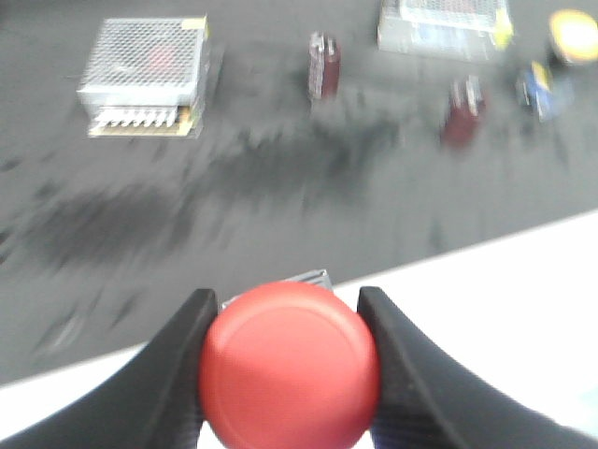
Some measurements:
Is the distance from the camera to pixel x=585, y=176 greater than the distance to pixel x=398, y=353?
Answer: yes
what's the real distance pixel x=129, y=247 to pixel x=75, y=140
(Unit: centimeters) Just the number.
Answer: 13.5
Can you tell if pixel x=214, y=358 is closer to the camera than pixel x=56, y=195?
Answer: yes
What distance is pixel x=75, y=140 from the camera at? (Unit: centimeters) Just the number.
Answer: 42.2
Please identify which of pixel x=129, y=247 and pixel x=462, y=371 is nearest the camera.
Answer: pixel x=462, y=371
